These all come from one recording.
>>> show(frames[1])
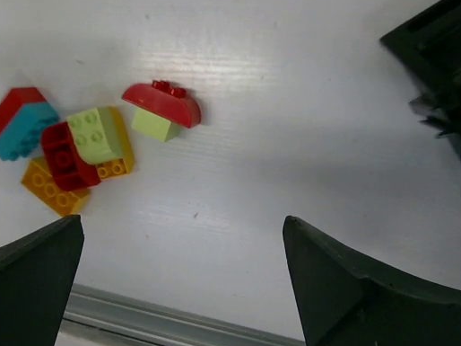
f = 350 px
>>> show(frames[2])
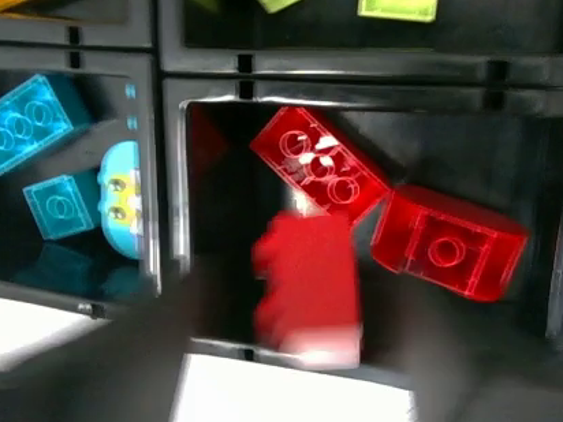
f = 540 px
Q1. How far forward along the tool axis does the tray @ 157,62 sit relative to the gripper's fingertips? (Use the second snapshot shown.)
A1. Roughly 9.3 cm

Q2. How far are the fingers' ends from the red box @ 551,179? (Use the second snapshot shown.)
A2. Roughly 14.2 cm

